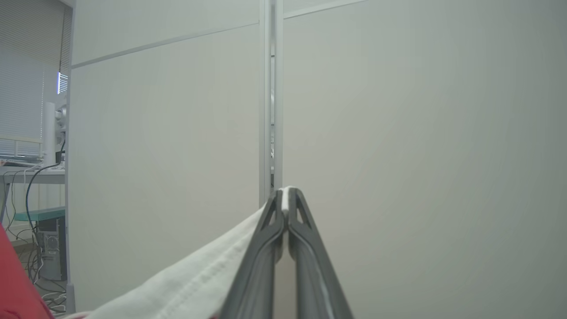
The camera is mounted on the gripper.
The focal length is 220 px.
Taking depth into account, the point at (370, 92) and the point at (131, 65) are 91 cm apart.
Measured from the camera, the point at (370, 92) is 61 cm away.
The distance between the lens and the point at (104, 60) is 89 cm.
